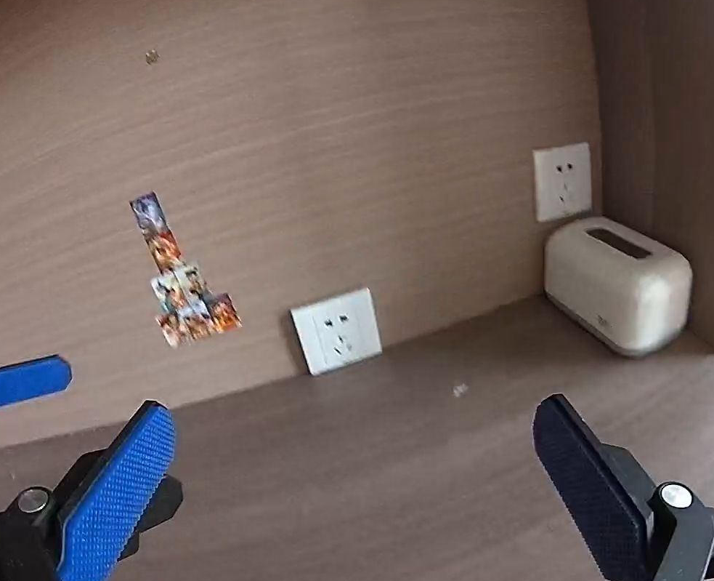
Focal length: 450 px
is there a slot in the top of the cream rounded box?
Yes, it has a dark elongated slot on top.
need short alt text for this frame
Gripper view of a wood-grain nook with two white sockets, colourful stickers and a cream rounded box.
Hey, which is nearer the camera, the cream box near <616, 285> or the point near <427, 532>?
the point near <427, 532>
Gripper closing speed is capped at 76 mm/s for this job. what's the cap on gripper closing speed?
Closing speed is capped at 76 mm/s.
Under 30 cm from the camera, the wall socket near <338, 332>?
no
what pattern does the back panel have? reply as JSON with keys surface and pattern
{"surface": "back panel", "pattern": "wood grain"}
